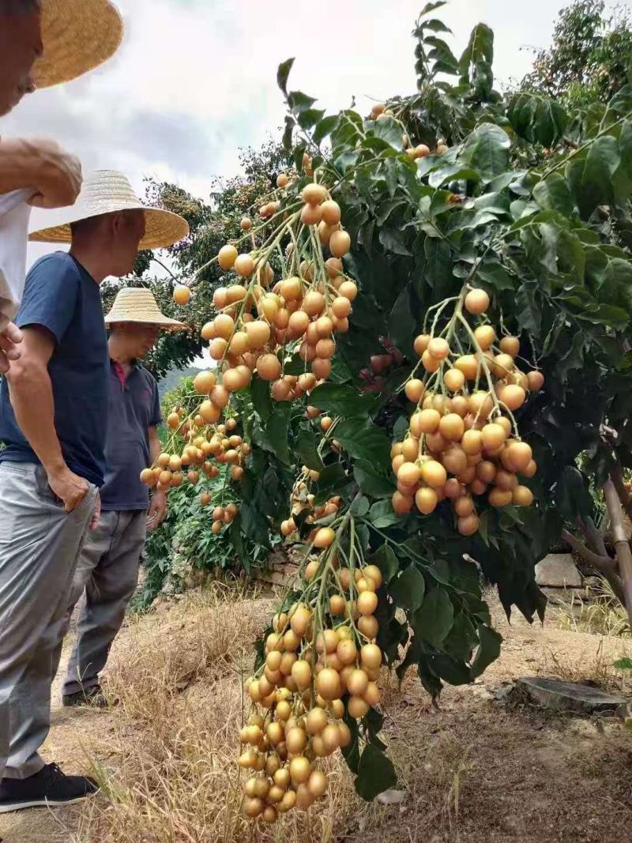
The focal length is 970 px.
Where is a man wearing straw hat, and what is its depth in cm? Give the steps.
Pixel: (120, 493)
Opposite edges: (89, 702), (147, 291)
Size in the image = sqrt((147 - 89)^2 + (702 - 291)^2) = 415 px
Physical size: about 157.3 cm
Depth = focal length * physical size / size in the image = 970 * 157.3 / 415 = 367.7 cm
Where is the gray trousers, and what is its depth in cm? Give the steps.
Pixel: (103, 592)
Opposite edges: (76, 692), (125, 512)
Size in the image = sqrt((125 - 76)^2 + (692 - 512)^2) = 187 px
Physical size: about 70.6 cm
Depth = focal length * physical size / size in the image = 970 * 70.6 / 187 = 366.2 cm
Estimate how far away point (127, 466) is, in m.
3.634
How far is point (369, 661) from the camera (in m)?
1.762
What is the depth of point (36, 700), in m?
2.810
